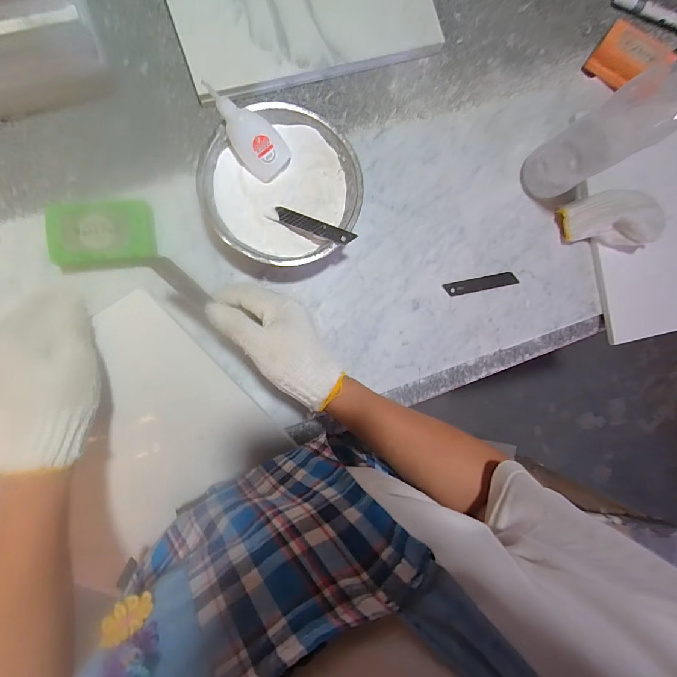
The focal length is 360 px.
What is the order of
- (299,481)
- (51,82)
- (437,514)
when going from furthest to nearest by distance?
(51,82)
(299,481)
(437,514)

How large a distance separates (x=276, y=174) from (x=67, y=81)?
0.749 ft

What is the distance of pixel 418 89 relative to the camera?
0.46 meters

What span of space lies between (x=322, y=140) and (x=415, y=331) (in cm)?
24.2

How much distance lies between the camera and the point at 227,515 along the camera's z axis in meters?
0.24

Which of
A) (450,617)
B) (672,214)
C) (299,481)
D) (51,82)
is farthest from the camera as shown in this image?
(672,214)

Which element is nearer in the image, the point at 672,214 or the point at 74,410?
the point at 74,410

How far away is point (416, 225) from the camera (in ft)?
1.46

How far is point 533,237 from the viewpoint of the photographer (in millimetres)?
470

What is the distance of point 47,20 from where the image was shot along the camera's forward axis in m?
0.31

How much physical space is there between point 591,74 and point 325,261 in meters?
0.45

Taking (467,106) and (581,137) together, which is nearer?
(581,137)

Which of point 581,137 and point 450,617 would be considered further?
point 581,137

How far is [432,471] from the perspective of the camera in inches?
12.87

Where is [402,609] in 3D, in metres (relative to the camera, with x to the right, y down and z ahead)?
(0.028, 0.119, 0.159)

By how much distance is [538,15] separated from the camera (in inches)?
19.08

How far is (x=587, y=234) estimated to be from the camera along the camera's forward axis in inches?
18.23

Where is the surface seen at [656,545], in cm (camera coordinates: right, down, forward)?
(56.9, 37.0, 64.8)

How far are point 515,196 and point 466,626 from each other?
47.2cm

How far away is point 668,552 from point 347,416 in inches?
29.26

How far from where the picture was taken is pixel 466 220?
1.498 ft

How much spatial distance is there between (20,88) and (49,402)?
0.34m

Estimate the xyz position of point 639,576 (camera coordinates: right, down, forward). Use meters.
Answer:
(0.158, 0.125, 0.190)
